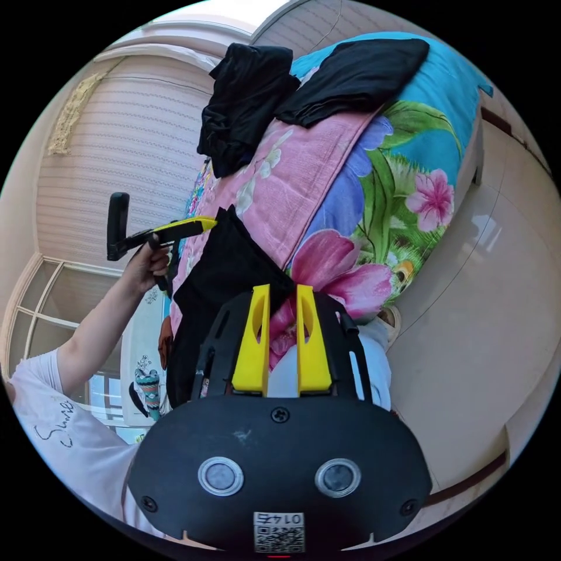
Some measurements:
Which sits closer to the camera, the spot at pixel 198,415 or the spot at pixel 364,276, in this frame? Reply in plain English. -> The nearer one is the spot at pixel 198,415.
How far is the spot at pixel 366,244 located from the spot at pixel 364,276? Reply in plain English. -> They're about 0.032 m apart.
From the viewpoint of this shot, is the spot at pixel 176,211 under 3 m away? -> yes
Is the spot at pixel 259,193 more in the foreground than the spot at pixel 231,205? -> yes
